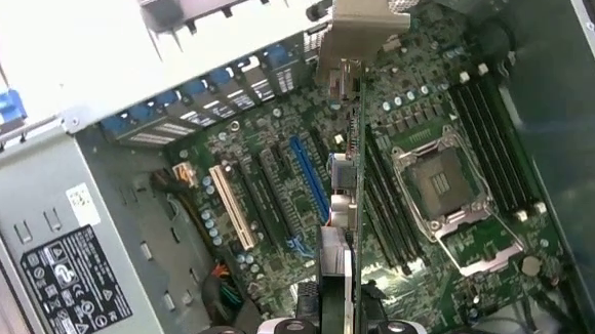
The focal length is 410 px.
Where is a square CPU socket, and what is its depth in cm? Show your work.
Position in the image: (439, 177)
Endpoints: (431, 155), (451, 212)
Apparent span = √((451 − 431)² + (212 − 155)²) = 60 px
True span ≈ 6.0 cm
Depth = focal length × true span ÷ apparent span = 410 × 6.0 ÷ 60 = 41.0 cm
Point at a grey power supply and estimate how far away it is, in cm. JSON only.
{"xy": [74, 258], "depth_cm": 25.2}
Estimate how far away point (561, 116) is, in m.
0.328
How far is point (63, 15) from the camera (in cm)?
41.2
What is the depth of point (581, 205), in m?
0.353
